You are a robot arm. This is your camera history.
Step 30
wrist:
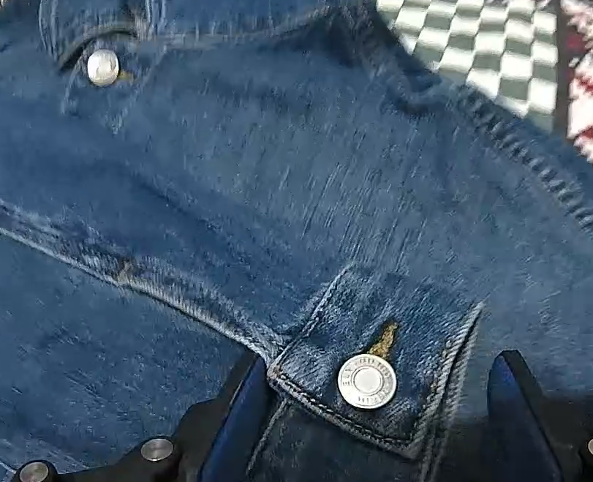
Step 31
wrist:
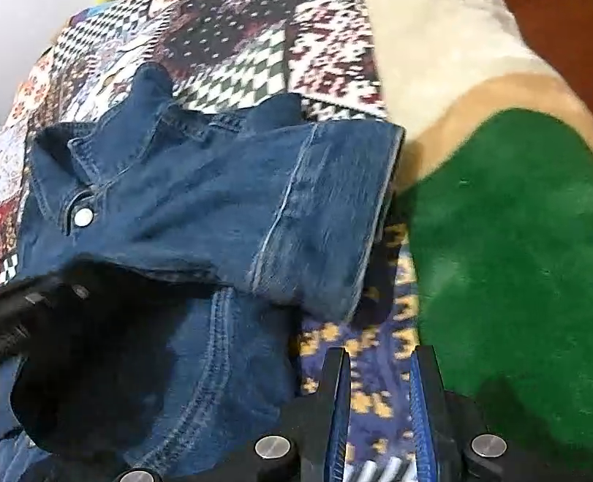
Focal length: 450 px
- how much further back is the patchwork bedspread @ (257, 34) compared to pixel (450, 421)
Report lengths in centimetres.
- 30.6 centimetres
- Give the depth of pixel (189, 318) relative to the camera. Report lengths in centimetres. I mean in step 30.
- 14.7 centimetres
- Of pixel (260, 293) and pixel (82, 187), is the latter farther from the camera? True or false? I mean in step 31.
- true
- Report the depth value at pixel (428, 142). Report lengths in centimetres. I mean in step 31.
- 21.5 centimetres
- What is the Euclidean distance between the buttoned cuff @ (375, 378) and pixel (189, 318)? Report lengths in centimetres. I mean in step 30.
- 6.5 centimetres
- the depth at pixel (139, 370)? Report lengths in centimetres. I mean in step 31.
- 21.8 centimetres
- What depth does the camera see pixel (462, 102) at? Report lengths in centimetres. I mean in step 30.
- 16.8 centimetres
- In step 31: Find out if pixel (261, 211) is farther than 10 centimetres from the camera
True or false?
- true
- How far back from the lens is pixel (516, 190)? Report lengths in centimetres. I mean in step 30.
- 15.0 centimetres
